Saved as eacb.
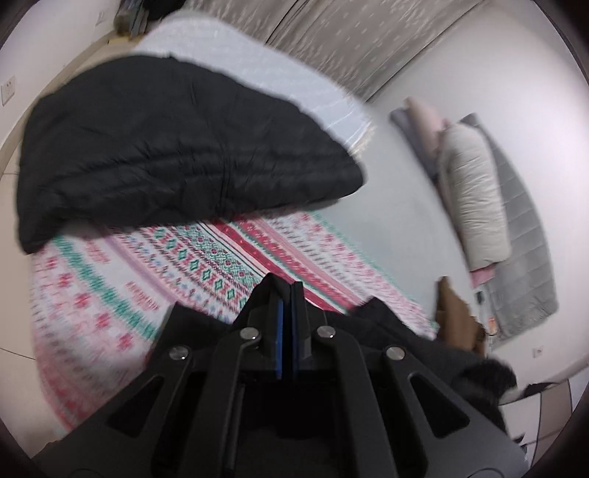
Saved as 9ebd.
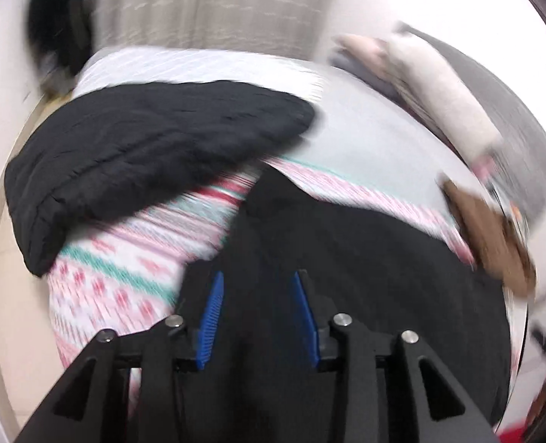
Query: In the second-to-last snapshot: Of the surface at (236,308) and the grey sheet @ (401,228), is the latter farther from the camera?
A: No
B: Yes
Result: B
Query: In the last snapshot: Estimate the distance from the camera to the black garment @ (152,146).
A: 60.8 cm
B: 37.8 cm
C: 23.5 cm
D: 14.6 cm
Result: C
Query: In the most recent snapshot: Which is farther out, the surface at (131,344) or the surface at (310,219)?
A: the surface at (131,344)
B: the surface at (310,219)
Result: B
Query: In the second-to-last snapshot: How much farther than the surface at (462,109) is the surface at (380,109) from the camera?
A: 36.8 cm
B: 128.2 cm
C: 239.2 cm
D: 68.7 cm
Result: D
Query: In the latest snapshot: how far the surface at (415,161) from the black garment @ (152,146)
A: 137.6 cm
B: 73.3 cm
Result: B
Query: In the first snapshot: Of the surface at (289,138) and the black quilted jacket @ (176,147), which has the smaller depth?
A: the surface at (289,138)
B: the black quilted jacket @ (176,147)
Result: B
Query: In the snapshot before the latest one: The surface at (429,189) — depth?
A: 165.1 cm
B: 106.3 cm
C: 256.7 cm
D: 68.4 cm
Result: B
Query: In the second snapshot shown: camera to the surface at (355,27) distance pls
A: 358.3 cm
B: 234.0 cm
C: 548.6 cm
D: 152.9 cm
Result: D
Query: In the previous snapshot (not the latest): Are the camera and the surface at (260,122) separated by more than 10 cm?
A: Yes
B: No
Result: A
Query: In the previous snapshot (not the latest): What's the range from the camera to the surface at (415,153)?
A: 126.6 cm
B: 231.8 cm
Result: A
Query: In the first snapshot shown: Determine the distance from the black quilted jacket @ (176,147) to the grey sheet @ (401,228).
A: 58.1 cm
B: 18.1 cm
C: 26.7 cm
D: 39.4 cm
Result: A
